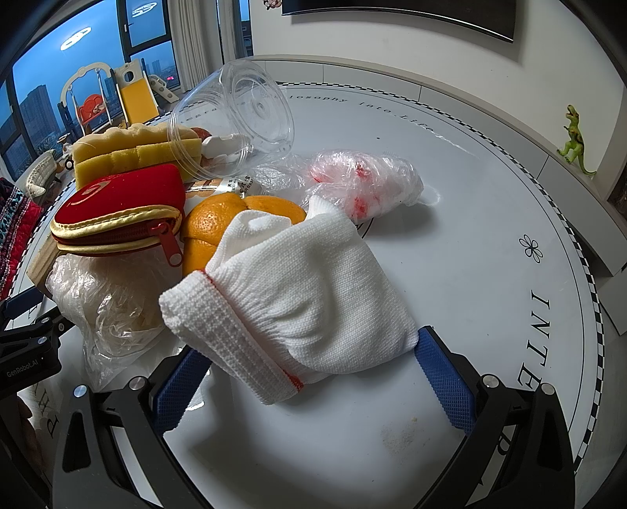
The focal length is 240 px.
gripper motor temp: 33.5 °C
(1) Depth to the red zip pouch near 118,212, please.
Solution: 0.069 m
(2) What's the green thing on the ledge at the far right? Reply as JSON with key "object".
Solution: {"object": "toy dinosaur"}
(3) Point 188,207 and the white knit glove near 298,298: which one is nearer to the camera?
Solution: the white knit glove near 298,298
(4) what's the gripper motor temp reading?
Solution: 33.5 °C
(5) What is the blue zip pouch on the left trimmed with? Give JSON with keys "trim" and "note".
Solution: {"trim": "gold", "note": "the pouch is red, not blue"}
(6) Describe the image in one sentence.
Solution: A gripper's jaws are around a white knit glove on a round white table, with a red pouch, a clear plastic cup, plastic bags and other items piled behind it.
